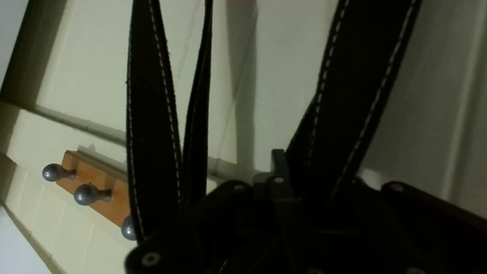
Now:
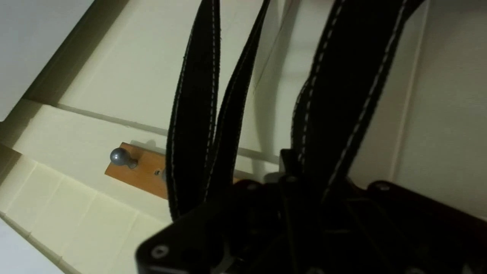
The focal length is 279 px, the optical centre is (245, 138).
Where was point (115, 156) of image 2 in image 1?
[47, 174]
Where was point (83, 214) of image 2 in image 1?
[60, 217]
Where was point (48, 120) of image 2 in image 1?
[24, 125]
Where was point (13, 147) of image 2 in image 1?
[9, 156]
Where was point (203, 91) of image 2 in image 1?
moved
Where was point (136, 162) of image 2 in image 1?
[74, 173]
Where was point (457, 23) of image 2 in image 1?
out of view
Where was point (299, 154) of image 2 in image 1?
on the gripper
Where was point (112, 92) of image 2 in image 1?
[69, 90]
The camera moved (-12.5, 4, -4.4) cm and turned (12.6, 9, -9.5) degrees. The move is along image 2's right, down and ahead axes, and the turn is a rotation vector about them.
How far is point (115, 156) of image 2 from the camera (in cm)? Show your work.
Match in image 1: (47, 174)
Lens distortion: small
Corrected for the turn = (47, 174) rotated by (-12.6, -9, 9.5) degrees = (-49, 205)
Shift in x = -49 - 115 = -164 px
Pixels from centre = -49 - 245 = -294 px
Depth = (focal length * move right - pixels from centre * move ahead) / shift = (279 * (-12.5) - (-294) * (-4.4)) / (-164) = (-3487.5 - 1293.6) / (-164) = -4781.1 / (-164) = 29.2 cm
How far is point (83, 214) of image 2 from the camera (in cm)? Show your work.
Match in image 1: (60, 217)
Lens distortion: small
Corrected for the turn = (60, 217) rotated by (-12.6, -9, 9.5) degrees = (-52, 261)
Shift in x = -52 - 83 = -135 px
Pixels from centre = -52 - 245 = -297 px
Depth = (focal length * move right - pixels from centre * move ahead) / shift = (279 * (-12.5) - (-297) * (-4.4)) / (-135) = (-3487.5 - 1306.8) / (-135) = -4794.3 / (-135) = 35.5 cm
